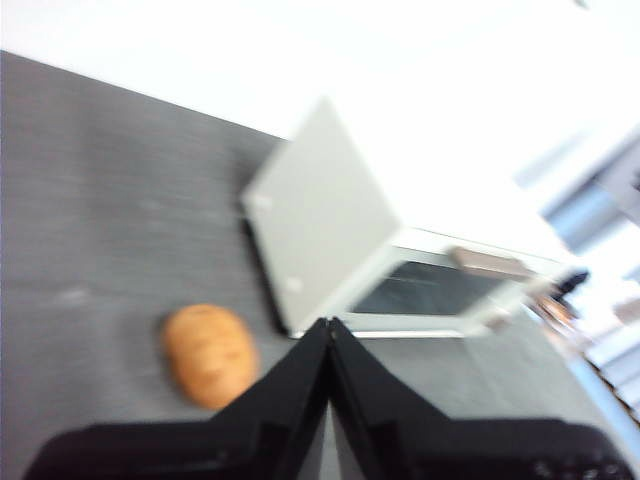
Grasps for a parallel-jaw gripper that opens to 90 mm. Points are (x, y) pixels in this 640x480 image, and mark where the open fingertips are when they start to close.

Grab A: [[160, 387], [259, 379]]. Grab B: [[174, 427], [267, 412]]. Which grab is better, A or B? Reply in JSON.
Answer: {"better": "A", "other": "slips"}

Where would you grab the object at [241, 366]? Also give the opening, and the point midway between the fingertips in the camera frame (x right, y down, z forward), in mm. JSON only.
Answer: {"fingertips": [[163, 386], [256, 370]], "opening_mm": 87, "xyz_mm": [-95, 115, 382]}

